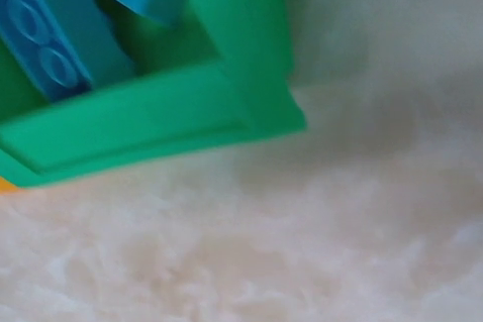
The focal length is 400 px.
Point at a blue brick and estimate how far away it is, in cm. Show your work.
Pixel: (46, 16)
Edges: (11, 49), (93, 1)
Apparent size = sqrt((93 - 11)^2 + (49 - 1)^2) = 95 px
True size: about 3.4 cm
Distance = focal length * true size / apparent size = 400 * 3.4 / 95 = 14.3 cm
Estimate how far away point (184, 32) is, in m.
0.153
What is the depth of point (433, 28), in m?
0.123
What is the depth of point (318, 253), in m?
0.149
